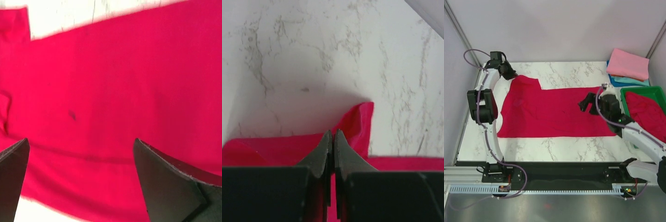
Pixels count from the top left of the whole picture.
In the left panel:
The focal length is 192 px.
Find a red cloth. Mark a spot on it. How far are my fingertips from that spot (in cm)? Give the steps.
Where the fingertips would meet: at (80, 144), depth: about 14.9 cm
Red cloth: at (89, 98), depth: about 32.5 cm
Ahead = object depth - fingertip depth = 32.5 - 14.9 = 17.6 cm
Right of the fingertips: about 1.2 cm
Down from the fingertips: about -5.4 cm
Straight-line distance = sqrt(ahead^2 + right^2 + down^2) = sqrt(17.6^2 + 1.2^2 + (-5.4)^2) = 18.4 cm
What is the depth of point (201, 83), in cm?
24.8
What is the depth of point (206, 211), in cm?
6.2
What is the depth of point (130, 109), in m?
0.29
